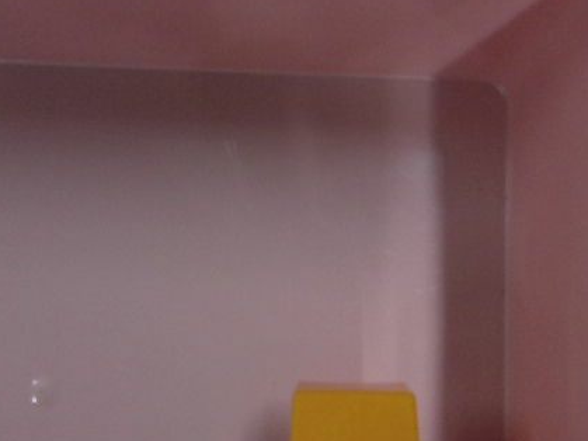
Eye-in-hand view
pixel x=494, y=332 range from camera ... 212 millimeters
pixel x=0, y=65 depth from viewpoint ... 224 millimeters
camera range to pixel x=253, y=79 ... 224 millimeters
direct distance pixel x=169, y=274–pixel x=148, y=27 ... 78 millimeters
range pixel x=494, y=332 to pixel x=0, y=65 ... 189 millimeters
pixel x=503, y=197 camera distance ... 218 millimeters
